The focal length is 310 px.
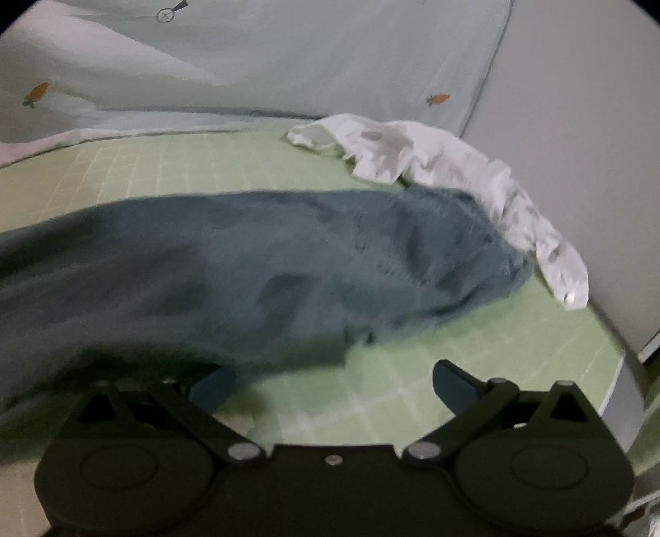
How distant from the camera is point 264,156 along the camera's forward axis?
44.0 centimetres

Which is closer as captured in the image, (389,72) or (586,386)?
(586,386)

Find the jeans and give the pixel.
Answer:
(288,264)

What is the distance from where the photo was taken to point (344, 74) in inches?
20.05

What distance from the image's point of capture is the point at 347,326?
206 millimetres

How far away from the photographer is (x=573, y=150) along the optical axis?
46.2 cm

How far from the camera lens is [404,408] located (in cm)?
19.4

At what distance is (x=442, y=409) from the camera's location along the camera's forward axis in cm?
20.0

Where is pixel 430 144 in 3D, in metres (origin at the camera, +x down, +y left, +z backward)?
(-0.272, -0.177, -0.527)

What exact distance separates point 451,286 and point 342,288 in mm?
107

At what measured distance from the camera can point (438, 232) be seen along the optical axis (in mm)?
310

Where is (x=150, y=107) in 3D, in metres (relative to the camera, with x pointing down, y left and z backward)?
(-0.312, 0.325, -0.395)

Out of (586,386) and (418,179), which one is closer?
(586,386)

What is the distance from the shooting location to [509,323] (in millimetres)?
299

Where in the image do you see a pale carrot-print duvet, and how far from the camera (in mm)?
[247, 62], 413 mm

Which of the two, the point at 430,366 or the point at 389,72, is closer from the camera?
the point at 430,366

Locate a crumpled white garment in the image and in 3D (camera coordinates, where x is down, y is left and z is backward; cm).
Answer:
(433, 174), at (-20.3, -17.4, -51.2)

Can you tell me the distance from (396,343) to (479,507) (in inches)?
7.88

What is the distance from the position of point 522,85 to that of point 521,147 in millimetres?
167

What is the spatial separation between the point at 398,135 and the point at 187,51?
0.396 meters
